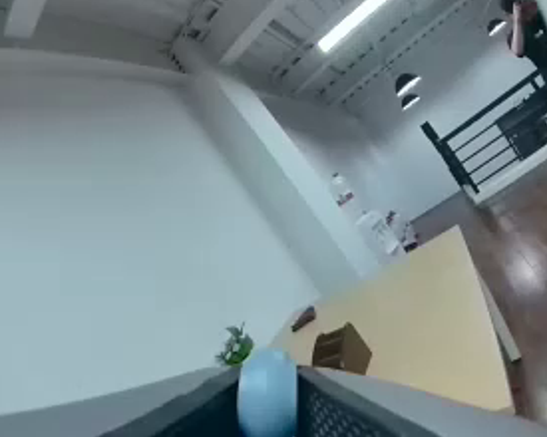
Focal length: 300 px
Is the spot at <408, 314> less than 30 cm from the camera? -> nope
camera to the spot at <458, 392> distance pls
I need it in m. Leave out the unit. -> 0.423
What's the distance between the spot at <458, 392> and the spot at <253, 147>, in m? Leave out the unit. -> 1.849
